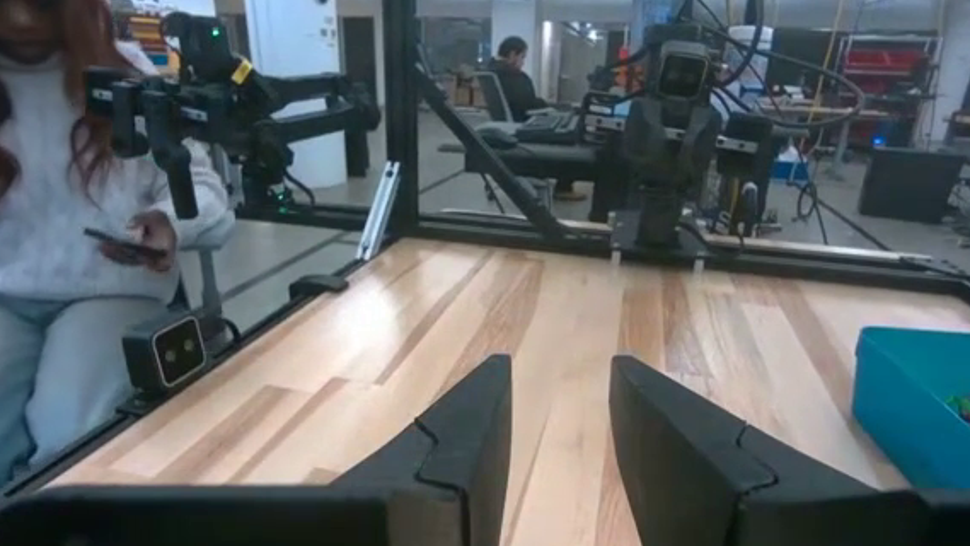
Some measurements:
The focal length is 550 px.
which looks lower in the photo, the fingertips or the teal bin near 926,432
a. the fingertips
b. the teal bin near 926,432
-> b
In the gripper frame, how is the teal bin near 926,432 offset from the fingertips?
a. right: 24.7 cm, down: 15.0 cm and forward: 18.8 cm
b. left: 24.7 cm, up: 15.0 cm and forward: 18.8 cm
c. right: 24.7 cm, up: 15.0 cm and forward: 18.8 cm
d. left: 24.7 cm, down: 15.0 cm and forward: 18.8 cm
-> a
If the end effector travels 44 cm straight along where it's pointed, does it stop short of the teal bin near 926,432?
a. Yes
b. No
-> b
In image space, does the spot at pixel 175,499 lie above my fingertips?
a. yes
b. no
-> b
